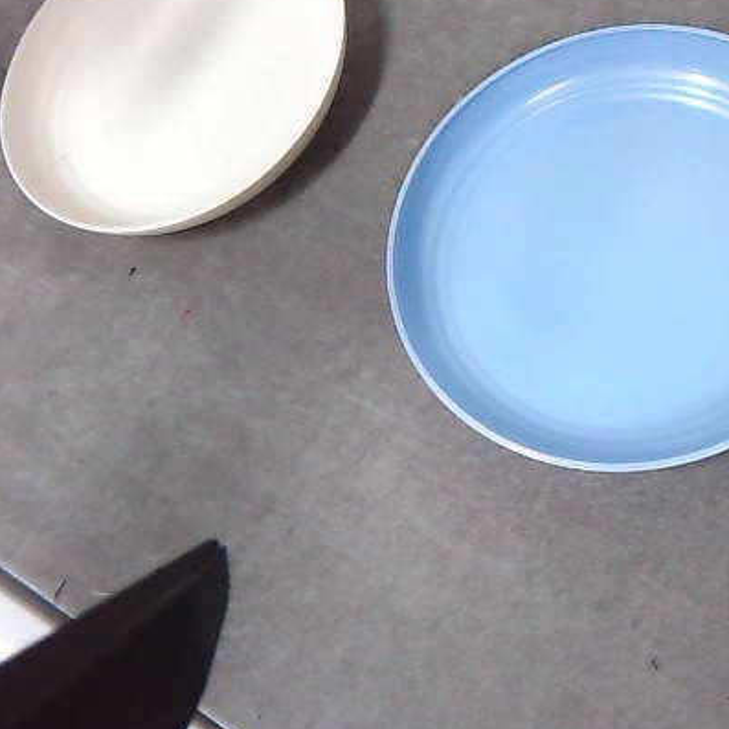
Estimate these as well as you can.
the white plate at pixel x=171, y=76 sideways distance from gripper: Left by 6.5 in.
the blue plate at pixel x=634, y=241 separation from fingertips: 10.2 in.
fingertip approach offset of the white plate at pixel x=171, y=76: 14.5 in.
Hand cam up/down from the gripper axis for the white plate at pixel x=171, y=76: Up.
